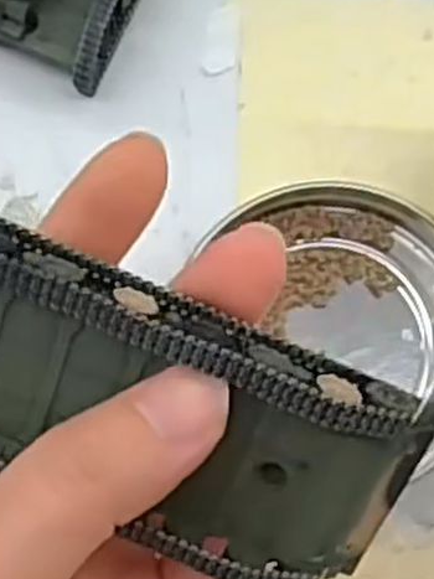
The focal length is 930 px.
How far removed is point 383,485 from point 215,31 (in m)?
0.147

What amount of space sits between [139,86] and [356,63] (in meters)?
0.059

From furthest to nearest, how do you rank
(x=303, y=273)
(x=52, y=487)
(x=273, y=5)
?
1. (x=273, y=5)
2. (x=303, y=273)
3. (x=52, y=487)

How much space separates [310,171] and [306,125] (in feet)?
0.043

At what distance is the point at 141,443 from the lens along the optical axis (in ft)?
0.488

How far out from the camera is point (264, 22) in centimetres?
27.0

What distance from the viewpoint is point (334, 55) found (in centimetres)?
26.8

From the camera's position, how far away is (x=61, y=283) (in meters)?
0.154

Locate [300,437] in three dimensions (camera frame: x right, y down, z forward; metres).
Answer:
(0.015, 0.026, 0.160)

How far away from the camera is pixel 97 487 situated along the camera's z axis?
0.145m

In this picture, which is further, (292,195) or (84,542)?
(292,195)

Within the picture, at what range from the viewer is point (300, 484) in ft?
0.534

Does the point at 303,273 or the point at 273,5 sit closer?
the point at 303,273

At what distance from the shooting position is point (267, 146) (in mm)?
259

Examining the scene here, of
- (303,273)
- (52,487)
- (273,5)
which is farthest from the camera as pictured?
(273,5)

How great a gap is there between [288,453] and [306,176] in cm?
11.1

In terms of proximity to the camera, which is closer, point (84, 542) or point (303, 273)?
point (84, 542)

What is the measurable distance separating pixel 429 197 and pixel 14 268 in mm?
134

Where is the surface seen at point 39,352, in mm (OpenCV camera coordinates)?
(-32, 11, 165)

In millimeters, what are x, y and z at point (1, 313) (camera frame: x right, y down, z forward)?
(-38, 4, 163)

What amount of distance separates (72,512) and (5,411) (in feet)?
0.111

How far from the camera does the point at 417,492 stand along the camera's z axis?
0.233 m

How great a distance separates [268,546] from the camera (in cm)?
16.9
